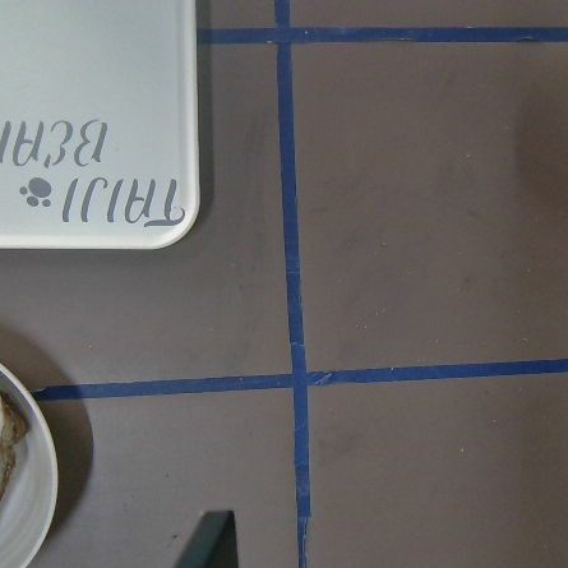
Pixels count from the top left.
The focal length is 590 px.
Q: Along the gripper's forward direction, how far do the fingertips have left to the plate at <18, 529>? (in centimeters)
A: 23.9 cm
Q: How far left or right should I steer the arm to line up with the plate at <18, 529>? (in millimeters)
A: Left 258 mm
